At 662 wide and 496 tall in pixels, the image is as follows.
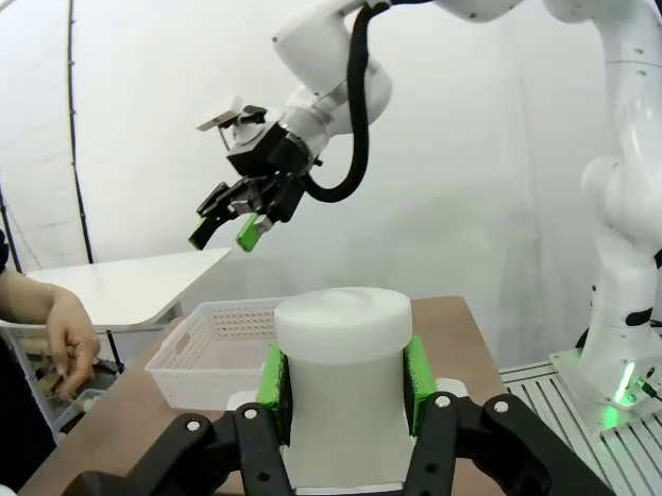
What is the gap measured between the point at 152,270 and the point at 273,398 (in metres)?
1.216

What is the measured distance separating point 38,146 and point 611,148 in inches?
111.82

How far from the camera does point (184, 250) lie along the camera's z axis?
1.558 m

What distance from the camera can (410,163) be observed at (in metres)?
1.327

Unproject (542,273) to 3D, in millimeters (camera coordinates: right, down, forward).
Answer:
(833, 98, 1360)

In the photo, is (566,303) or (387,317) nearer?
(387,317)

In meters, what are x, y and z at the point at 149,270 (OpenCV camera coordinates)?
(-0.608, 0.073, 1.193)

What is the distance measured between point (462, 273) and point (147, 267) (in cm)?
115.4

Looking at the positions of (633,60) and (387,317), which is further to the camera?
(633,60)

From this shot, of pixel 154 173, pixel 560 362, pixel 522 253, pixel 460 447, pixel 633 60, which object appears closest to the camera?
pixel 460 447

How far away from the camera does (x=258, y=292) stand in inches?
61.31

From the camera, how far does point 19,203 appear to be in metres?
1.855

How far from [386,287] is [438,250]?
0.808 ft

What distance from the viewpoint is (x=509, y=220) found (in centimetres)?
132.6

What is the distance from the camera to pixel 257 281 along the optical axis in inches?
60.83

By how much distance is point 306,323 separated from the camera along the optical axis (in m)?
0.127

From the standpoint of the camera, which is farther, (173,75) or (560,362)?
(173,75)

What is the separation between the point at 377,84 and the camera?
45.0cm

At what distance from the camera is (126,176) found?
150.9cm

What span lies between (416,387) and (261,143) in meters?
0.381

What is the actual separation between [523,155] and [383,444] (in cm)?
137.5

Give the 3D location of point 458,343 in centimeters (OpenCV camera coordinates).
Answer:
(19.1, 14.3, 54.4)

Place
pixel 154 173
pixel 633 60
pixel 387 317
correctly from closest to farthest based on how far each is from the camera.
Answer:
pixel 387 317
pixel 633 60
pixel 154 173
